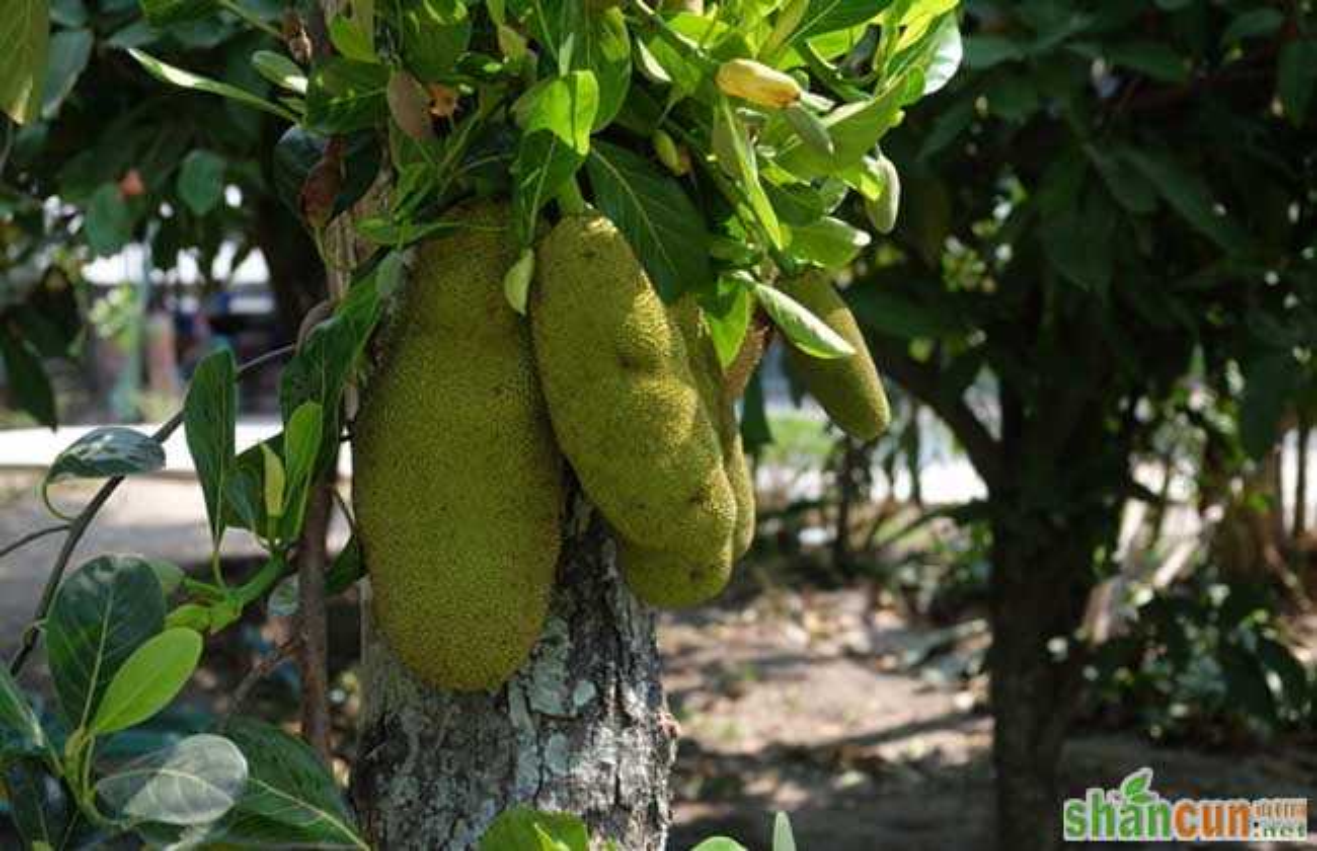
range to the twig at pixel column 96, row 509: 1.9m.
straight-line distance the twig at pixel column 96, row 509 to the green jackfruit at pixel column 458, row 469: 0.3m.
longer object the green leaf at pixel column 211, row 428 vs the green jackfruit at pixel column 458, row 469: The green jackfruit.
